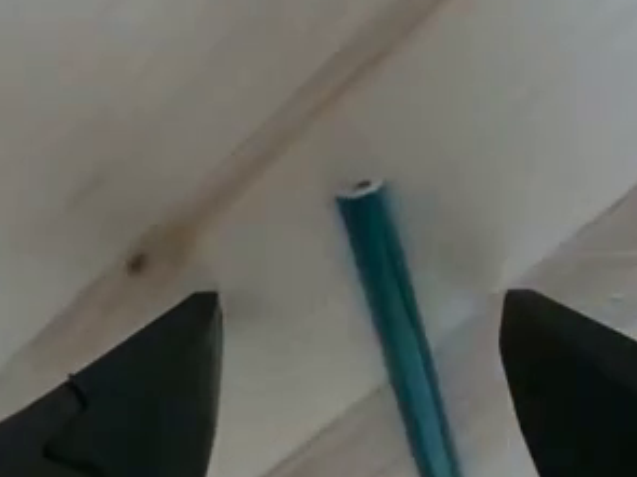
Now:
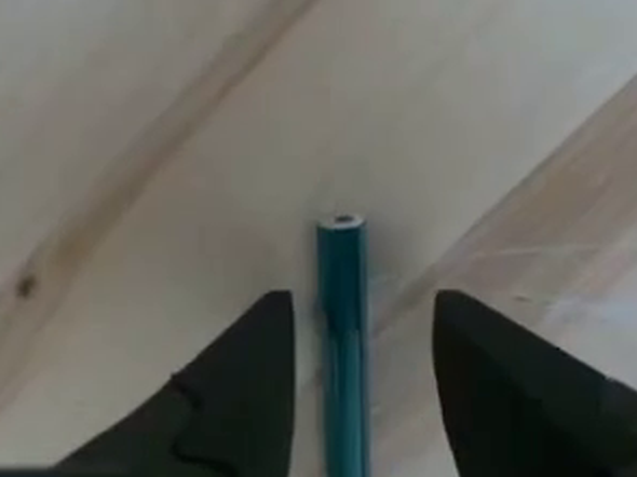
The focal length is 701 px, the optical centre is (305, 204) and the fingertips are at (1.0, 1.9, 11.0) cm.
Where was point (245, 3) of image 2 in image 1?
[370, 3]
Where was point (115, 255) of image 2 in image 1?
[224, 241]
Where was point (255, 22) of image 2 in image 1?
[379, 23]
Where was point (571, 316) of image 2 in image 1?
out of view
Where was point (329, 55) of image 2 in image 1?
[450, 58]
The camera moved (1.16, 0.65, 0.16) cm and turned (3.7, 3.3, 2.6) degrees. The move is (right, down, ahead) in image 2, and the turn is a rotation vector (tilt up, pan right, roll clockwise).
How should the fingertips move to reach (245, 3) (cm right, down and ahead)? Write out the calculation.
In image 1: (370, 3)
Lens distortion: small
Without the rotation = (370, 3) rotated by (-3.7, -3.3, -2.6) degrees = (321, 50)
Shift in x = 321 - 245 = 76 px
Pixels from centre = 321 - 305 = 16 px
Depth = (focal length * move right - pixels from centre * move ahead) / shift = (701 * 1.16 - 16 * 0.16) / 76 = (813.16 - 2.56) / 76 = 810.6 / 76 = 10.7 cm
Right of the camera = (x - centre x) * depth / focal length = (245 - 305) * 10.7 / 701 = -0.9 cm
Down from the camera = (y - centre y) * depth / focal length = (3 - 204) * 10.7 / 701 = -3.1 cm
From the fingertips = (right, down, depth) - fingertips = (-0.9, -3.1, 10.7) - (1.0, 1.9, 11.0) = (-1.9, -5.0, -0.3) cm
Between the fingers? no
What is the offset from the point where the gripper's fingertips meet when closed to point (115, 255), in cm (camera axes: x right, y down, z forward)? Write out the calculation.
In image 1: (224, 241)
Lens distortion: small
Without the rotation = (224, 241) rotated by (-3.7, -3.3, -2.6) degrees = (185, 292)
Shift in x = 185 - 115 = 70 px
Pixels from centre = 185 - 305 = -120 px
Depth = (focal length * move right - pixels from centre * move ahead) / shift = (701 * 1.16 - (-120) * 0.16) / 70 = (813.16 - (-19.2)) / 70 = 832.36 / 70 = 11.9 cm
Right of the camera = (x - centre x) * depth / focal length = (115 - 305) * 11.9 / 701 = -3.2 cm
Down from the camera = (y - centre y) * depth / focal length = (255 - 204) * 11.9 / 701 = 0.9 cm
From the fingertips = (right, down, depth) - fingertips = (-3.2, 0.9, 11.9) - (1.0, 1.9, 11.0) = (-4.2, -1.0, 0.9) cm
Between the fingers? maybe
